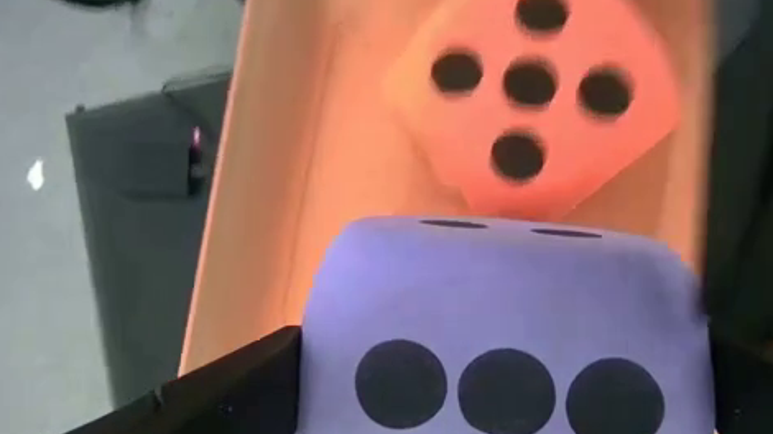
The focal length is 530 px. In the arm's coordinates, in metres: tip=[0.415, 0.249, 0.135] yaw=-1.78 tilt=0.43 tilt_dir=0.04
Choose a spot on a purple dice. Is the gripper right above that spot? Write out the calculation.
Purple dice: at (507, 405)
Spot straight below the gripper: (497, 339)
Gap right in the image ≈ 0.002 m
Gap up in the image ≈ -0.009 m
Image right, in the arm's axes = (cos(yaw), sin(yaw)) = (cos(-1.78), sin(-1.78)) = (-0.208, -0.978)
Image up, in the arm's axes = (-sin(yaw), cos(yaw)) = (0.978, -0.208)
Move = gap right × image right + gap up × image up = 0.002 × (-0.208, -0.978) + (-0.009) × (0.978, -0.208) = (-0.009, 0.000) m
New position = tip + move = (0.415, 0.249) + (-0.009, 0.000) = (0.406, 0.249) m
Distance to move = √((-0.009)² + 0.000²) = 0.009 m
Lined up (within 0.02 m)? 0.009 < 0.02, so yes
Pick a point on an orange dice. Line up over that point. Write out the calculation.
Orange dice: at (533, 87)
Spot straight below the gripper: (497, 339)
Gap right in the image ≈ 0.010 m
Gap up in the image ≈ 0.070 m
Image right, in the arm's axes = (cos(yaw), sin(yaw)) = (cos(-1.78), sin(-1.78)) = (-0.208, -0.978)
Image up, in the arm's axes = (-sin(yaw), cos(yaw)) = (0.978, -0.208)
Move = gap right × image right + gap up × image up = 0.010 × (-0.208, -0.978) + 0.070 × (0.978, -0.208) = (0.066, -0.024) m
New position = tip + move = (0.415, 0.249) + (0.066, -0.024) = (0.481, 0.225) m
Distance to move = √(0.066² + (-0.024)²) = 0.070 m
Lined up before moving (within 0.02 m)? 0.070 ≥ 0.02, so no
